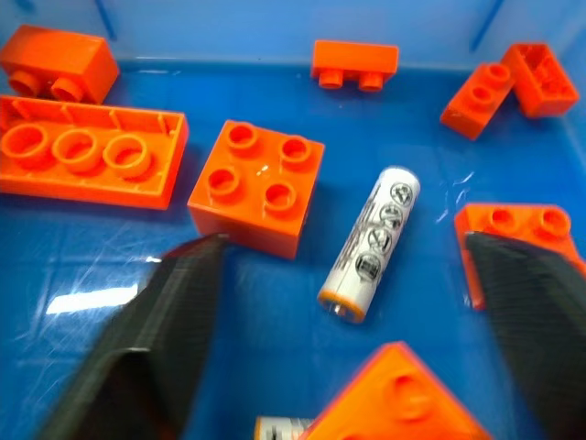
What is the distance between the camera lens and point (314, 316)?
0.10 meters

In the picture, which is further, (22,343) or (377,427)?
(22,343)

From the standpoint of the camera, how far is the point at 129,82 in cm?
13.7

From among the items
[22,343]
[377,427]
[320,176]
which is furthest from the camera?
[320,176]

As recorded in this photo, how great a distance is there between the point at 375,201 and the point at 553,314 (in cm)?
5.7

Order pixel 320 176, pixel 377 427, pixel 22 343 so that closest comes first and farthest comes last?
1. pixel 377 427
2. pixel 22 343
3. pixel 320 176

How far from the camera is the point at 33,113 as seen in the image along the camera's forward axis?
112 millimetres

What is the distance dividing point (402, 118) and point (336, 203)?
0.05 metres

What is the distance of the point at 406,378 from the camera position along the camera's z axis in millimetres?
78

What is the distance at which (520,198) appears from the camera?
129mm

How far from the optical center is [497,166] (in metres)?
0.14

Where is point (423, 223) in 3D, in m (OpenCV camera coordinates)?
(0.045, 0.001, 0.121)

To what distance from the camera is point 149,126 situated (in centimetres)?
11.3

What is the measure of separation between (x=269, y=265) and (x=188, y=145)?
0.05m

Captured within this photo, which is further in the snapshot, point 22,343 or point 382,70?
point 382,70

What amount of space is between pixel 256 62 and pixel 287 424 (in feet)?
0.43

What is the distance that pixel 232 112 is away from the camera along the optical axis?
135 mm

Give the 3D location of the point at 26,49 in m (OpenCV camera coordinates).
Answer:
(-0.086, -0.056, 0.118)

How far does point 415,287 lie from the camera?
11.0 cm

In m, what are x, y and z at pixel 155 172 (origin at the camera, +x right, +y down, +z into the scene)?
(-0.040, -0.014, 0.108)

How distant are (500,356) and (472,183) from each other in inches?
2.35

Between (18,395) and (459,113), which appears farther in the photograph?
(459,113)
